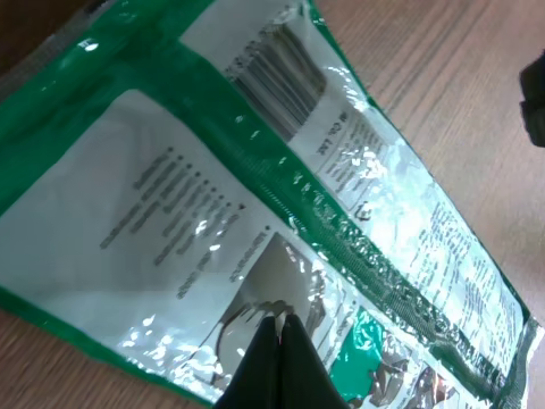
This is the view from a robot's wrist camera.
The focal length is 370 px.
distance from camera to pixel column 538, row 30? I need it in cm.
Approx. 24.3 cm
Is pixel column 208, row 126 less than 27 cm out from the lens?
Yes
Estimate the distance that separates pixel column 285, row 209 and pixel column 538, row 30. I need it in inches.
Approx. 9.6 in
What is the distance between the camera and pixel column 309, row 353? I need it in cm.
Approx. 7.4 cm
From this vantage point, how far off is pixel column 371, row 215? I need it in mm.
Approx. 146 mm
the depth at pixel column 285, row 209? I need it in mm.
Approx. 125 mm
